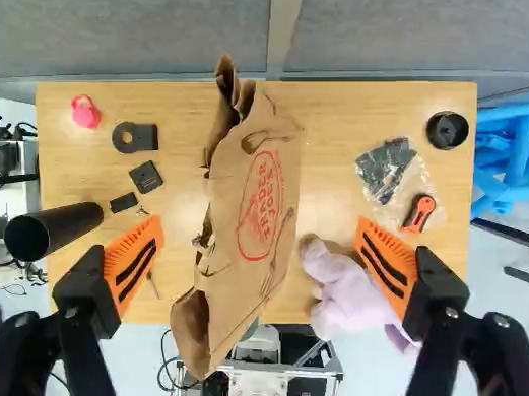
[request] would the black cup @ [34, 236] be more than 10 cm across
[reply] no
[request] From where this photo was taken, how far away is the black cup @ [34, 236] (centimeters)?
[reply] around 47.3 cm
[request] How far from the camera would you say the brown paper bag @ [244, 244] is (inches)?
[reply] around 14.4 in
